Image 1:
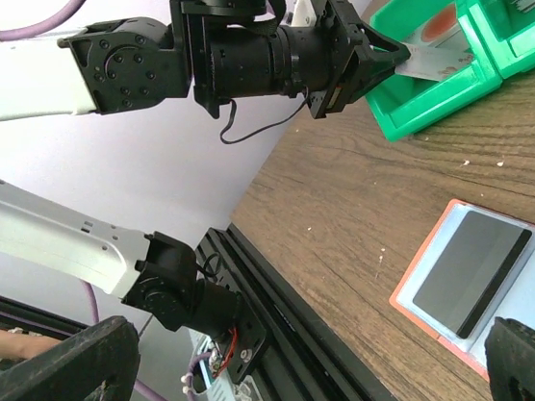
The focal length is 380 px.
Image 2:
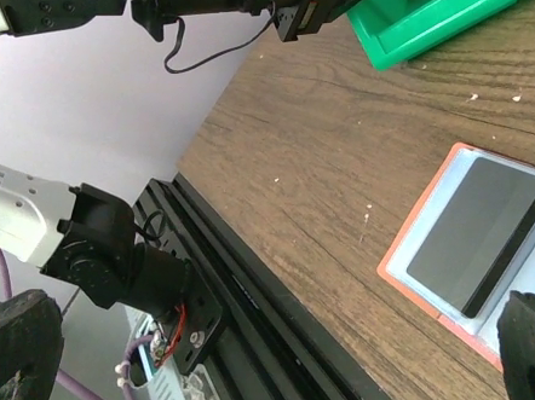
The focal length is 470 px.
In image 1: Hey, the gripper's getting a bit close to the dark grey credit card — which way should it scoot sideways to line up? Right
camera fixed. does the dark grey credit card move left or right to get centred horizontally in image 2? Left
